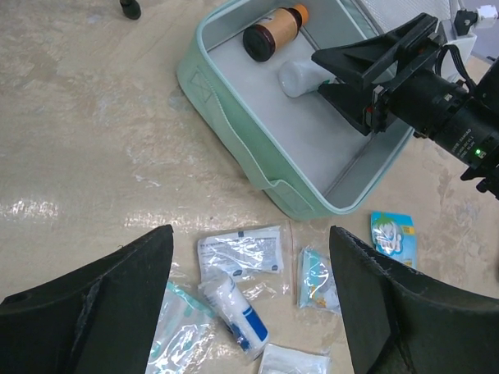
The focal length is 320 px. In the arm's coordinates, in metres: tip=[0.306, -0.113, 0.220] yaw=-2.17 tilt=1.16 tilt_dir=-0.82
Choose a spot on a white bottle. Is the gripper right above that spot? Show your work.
White bottle: at (297, 75)
Spot straight below the gripper: (167, 251)
Offset right in the picture ≈ 0.131 m
Offset up in the picture ≈ 0.213 m
Picture right, in the arm's axes = (cos(yaw), sin(yaw)) = (cos(-2.17), sin(-2.17)) = (-0.564, -0.826)
Picture up, in the arm's axes = (-sin(yaw), cos(yaw)) = (0.826, -0.564)
Move = offset right × picture right + offset up × picture up = 0.131 × (-0.564, -0.826) + 0.213 × (0.826, -0.564) = (0.102, -0.228) m
New position = tip + move = (0.306, -0.113) + (0.102, -0.228) = (0.408, -0.341) m
Distance to move = √(0.102² + (-0.228)²) = 0.250 m
Lined up (within 0.02 m)? 0.250 ≥ 0.02, so no
